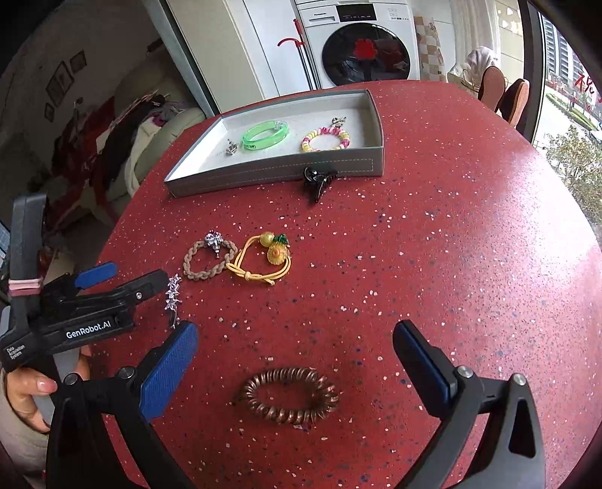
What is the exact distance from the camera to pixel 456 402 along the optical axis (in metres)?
0.05

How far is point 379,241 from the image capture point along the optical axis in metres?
0.18

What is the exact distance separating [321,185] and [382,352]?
0.15 meters

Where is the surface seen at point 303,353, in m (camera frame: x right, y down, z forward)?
(0.006, 0.065, 0.147)

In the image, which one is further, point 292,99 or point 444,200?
point 292,99

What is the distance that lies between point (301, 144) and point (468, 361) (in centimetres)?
30.2

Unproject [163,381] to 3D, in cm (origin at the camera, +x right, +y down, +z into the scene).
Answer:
(-5.0, 4.7, 6.8)

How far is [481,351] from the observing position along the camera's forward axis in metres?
0.11

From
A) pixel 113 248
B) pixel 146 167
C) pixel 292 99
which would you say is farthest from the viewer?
pixel 146 167

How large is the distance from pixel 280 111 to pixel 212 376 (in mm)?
415

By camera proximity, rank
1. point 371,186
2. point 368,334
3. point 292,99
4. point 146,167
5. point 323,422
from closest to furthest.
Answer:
point 323,422 → point 368,334 → point 371,186 → point 292,99 → point 146,167

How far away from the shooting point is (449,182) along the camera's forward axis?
19.2 centimetres

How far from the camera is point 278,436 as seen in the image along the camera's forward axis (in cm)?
11.7

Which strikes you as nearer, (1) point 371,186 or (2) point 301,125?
(1) point 371,186

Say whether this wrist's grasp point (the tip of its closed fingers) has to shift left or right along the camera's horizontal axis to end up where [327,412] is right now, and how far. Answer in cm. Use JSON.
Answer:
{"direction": "right", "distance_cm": 1.8}

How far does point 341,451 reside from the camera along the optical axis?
103mm

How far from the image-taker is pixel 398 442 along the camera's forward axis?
9.6 cm

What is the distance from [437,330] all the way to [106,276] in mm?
317

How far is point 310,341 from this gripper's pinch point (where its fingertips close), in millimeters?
32

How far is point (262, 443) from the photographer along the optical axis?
0.12m

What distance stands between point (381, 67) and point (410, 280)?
1338mm

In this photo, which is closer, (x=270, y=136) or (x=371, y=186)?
(x=371, y=186)

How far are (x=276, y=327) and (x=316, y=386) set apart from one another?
0.182 ft

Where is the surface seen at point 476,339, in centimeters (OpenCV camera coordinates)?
(12.4, 5.6, 11.4)

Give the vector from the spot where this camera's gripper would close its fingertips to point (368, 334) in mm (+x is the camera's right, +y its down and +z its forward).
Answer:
(48, 15, 13)

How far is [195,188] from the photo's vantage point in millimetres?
282

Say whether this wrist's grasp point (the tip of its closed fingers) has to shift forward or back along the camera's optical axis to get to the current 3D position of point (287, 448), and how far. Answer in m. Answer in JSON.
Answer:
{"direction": "back", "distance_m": 0.018}
